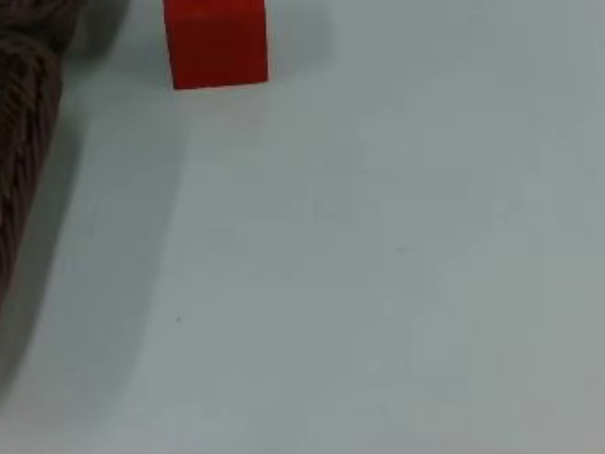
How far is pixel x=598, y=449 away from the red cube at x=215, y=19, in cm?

26.5 cm.

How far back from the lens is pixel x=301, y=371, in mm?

460 mm.

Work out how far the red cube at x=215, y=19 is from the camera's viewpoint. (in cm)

53.9 cm.

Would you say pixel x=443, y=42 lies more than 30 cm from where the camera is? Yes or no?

Yes.

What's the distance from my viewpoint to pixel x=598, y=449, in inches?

17.1 in.

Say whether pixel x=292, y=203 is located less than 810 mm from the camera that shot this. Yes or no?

Yes.

